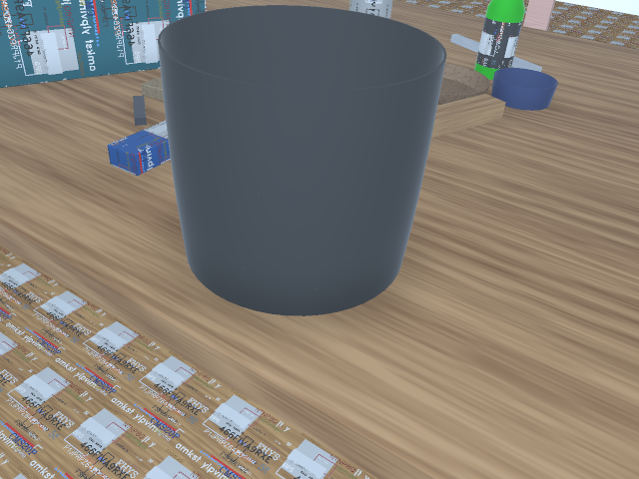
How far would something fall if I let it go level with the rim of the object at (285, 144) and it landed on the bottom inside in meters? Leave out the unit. 0.150
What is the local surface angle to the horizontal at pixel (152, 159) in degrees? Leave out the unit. 90
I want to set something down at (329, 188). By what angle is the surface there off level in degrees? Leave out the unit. 89
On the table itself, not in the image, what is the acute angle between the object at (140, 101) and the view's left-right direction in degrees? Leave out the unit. 74
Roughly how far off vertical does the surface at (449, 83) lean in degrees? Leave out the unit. 88
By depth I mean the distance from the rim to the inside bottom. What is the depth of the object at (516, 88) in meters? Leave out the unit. 0.025
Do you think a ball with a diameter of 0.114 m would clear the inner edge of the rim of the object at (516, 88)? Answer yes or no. no
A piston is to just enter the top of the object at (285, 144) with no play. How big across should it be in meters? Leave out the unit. 0.169
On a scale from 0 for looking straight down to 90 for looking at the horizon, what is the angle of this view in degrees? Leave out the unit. 56
